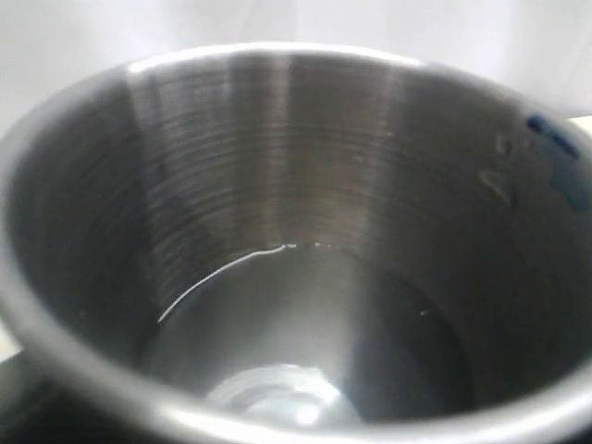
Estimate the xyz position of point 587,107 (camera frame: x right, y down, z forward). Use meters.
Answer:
(0.270, -0.086, 0.422)

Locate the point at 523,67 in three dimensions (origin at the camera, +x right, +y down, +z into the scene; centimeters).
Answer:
(18.5, -10.7, 37.1)

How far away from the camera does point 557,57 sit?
0.378 meters

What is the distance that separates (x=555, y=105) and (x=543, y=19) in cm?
8.8

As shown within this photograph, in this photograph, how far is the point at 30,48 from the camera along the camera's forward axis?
0.796 ft

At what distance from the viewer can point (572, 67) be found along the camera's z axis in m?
0.388

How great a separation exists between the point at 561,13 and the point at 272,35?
233mm

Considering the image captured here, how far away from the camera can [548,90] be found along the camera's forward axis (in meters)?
0.395

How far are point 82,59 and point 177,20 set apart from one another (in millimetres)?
56

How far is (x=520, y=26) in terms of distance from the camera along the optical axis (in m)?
0.348

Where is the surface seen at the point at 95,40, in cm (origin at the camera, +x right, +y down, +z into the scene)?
(-10.8, -8.8, 25.2)

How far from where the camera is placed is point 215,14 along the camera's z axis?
26.8 centimetres

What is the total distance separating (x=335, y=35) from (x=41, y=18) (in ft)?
0.557

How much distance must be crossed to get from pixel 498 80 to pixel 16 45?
336 mm

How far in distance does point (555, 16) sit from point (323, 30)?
0.194 meters

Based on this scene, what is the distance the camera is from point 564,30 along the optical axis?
1.196 feet

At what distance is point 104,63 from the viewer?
0.855 ft

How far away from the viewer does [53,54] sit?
0.814 ft
